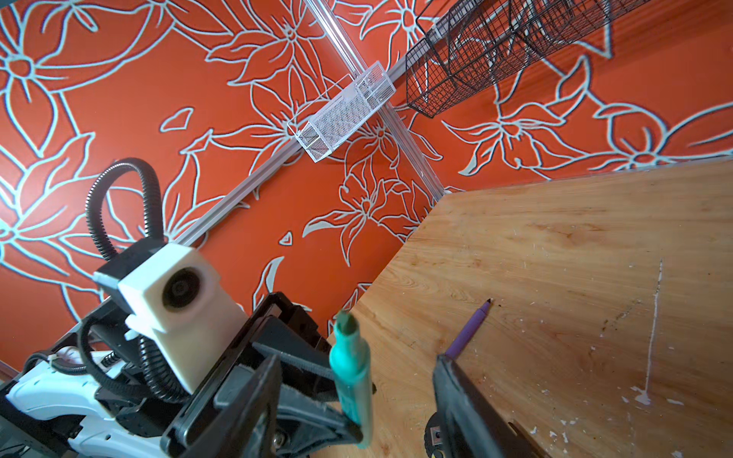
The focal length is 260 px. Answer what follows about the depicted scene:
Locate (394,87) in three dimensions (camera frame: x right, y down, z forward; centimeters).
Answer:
(9.6, -33.3, 67.7)

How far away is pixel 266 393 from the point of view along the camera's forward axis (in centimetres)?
7.6

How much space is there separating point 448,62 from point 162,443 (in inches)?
27.66

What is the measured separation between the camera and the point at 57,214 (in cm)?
51.8

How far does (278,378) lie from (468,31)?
25.33 inches

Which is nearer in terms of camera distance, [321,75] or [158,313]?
[158,313]

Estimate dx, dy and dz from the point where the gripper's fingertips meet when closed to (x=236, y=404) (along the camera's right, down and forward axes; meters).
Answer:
(-0.032, -0.004, -0.025)

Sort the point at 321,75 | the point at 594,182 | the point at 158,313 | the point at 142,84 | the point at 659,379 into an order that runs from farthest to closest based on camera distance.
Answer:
the point at 321,75 → the point at 142,84 → the point at 594,182 → the point at 659,379 → the point at 158,313

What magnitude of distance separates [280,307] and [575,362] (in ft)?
1.161

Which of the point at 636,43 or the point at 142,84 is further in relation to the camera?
the point at 142,84

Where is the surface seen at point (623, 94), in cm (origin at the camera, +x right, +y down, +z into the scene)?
(44.1, -19.7, 42.5)

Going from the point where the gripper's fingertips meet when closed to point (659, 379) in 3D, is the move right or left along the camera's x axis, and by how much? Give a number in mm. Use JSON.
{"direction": "right", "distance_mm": 302}

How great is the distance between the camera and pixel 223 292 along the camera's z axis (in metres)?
0.163

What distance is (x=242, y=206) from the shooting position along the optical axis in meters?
0.660

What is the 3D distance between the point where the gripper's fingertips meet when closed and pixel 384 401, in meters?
0.425

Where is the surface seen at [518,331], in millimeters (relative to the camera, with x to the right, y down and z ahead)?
(238, 152, 380)

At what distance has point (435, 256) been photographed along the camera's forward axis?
0.656 meters

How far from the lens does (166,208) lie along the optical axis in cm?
59.4

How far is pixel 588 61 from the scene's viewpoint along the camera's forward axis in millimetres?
428

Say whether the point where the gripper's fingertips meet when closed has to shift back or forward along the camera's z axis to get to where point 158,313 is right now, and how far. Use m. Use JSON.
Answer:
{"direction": "forward", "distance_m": 0.027}

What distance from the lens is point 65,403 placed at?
30.6 centimetres

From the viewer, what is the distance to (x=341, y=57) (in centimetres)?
77.5

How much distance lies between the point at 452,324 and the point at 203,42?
0.821m

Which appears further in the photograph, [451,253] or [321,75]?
[321,75]

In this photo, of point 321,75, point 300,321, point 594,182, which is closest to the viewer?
point 300,321

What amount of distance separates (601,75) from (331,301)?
29.30 inches

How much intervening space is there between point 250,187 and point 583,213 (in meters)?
0.707
